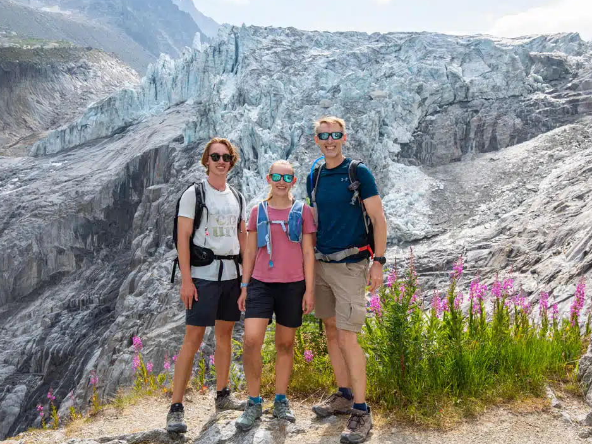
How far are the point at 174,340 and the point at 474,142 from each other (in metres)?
25.9

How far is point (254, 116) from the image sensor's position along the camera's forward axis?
122 ft

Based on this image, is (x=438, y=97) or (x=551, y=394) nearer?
(x=551, y=394)

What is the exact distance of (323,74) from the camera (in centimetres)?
4066

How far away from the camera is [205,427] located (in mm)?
4512

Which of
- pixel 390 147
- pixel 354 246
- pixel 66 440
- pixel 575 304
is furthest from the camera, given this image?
pixel 390 147

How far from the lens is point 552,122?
111ft

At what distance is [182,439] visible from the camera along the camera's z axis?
4.35 metres

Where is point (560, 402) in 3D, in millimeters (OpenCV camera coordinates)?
(2474, 1683, 4441)

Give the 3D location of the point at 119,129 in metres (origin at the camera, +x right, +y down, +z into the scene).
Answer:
(-20.41, -10.75, 55.07)

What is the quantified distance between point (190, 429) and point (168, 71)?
53997mm

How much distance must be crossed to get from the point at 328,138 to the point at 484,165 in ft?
105

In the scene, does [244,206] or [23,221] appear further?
[23,221]

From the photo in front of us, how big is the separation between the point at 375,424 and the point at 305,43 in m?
47.1

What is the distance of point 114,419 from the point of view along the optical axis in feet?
18.4

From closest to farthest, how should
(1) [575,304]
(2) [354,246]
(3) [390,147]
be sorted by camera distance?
1. (2) [354,246]
2. (1) [575,304]
3. (3) [390,147]

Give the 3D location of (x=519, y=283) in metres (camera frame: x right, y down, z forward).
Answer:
(8.52, 2.34, 18.21)

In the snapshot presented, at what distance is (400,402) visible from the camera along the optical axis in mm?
4548

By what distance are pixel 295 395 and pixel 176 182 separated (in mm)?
37506

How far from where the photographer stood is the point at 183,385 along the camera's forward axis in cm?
453

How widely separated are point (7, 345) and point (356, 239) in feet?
130

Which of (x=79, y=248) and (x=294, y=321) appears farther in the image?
(x=79, y=248)

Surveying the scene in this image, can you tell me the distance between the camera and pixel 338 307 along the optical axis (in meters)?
4.15
